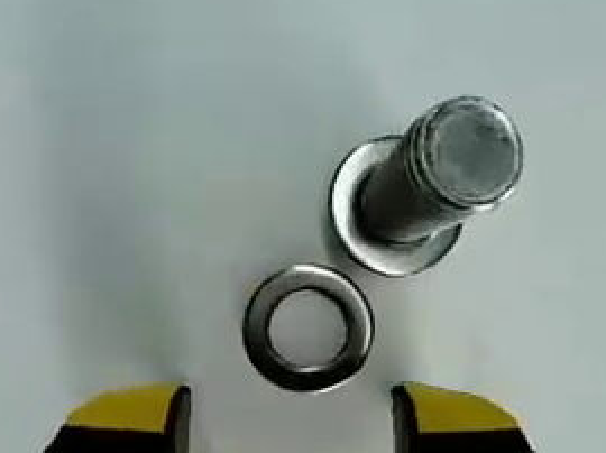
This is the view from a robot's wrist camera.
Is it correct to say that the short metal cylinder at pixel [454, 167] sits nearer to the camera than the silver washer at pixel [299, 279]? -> yes
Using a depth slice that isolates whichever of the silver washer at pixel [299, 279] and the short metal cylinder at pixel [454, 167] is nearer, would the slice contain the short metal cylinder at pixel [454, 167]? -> yes
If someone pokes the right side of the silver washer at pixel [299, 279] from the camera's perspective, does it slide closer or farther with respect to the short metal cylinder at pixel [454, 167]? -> farther
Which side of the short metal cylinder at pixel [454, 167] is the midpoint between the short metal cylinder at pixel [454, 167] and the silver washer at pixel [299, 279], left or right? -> left
